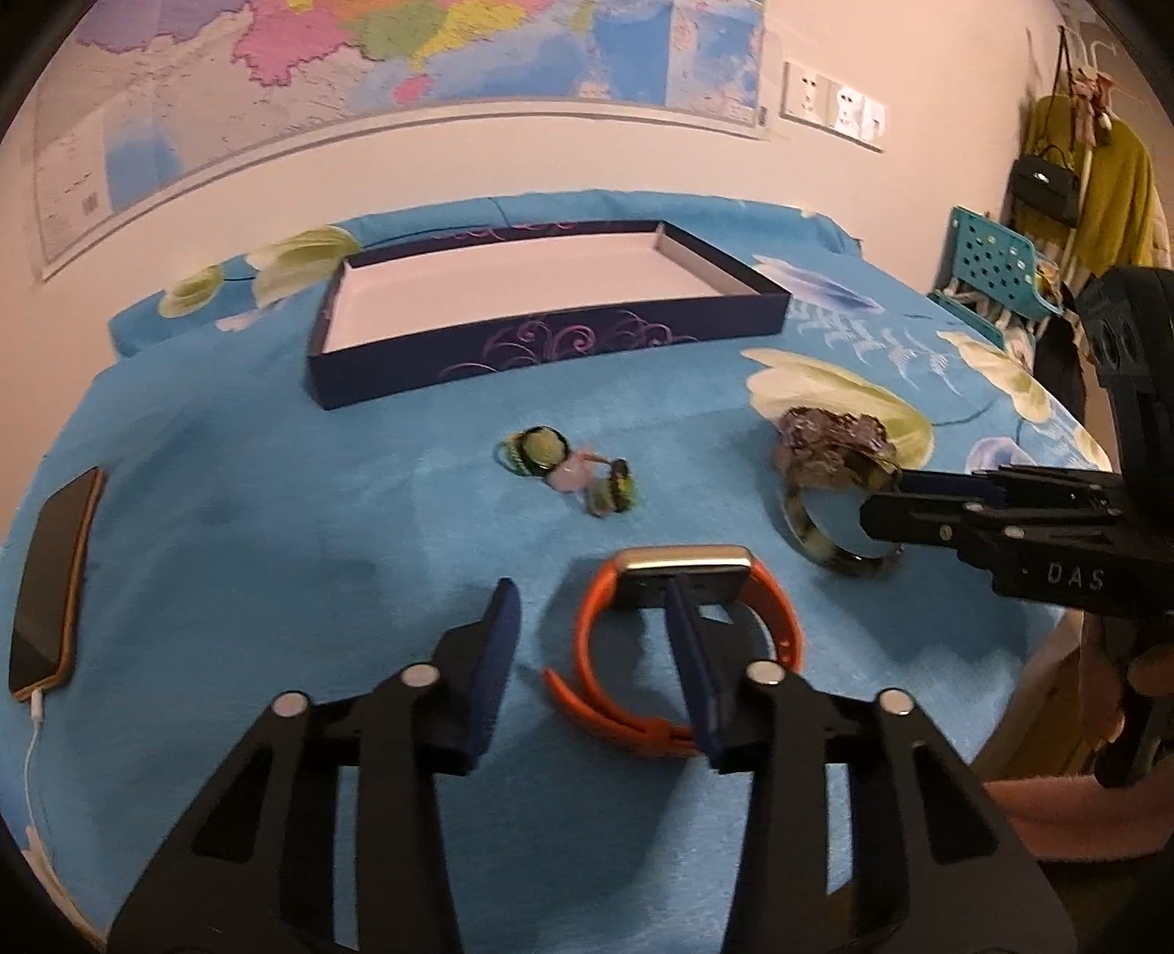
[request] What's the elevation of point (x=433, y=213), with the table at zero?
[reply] It's 3.4 cm up.
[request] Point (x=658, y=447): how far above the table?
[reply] Its height is 0.0 cm.
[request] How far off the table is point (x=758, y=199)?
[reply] It's 4.4 cm up.
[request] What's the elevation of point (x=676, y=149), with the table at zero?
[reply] Its height is 9.9 cm.
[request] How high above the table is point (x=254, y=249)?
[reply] It's 4.2 cm up.
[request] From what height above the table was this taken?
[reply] The camera is at 12.8 cm.
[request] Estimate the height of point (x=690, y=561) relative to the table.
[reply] Its height is 2.1 cm.
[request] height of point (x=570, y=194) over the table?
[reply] Its height is 3.9 cm.
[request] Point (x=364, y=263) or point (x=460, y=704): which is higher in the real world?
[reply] It's point (x=460, y=704).
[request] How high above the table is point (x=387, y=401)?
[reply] Its height is 0.0 cm.
